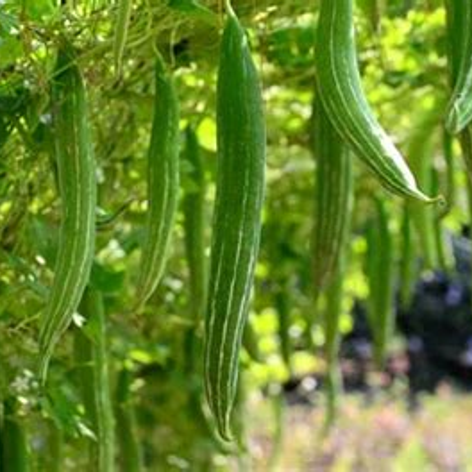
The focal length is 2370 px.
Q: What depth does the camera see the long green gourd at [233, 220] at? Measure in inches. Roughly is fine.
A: 88 in, roughly.
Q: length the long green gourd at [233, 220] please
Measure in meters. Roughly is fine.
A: It's 0.40 m long.
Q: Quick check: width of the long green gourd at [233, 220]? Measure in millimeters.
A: 40 mm, roughly.
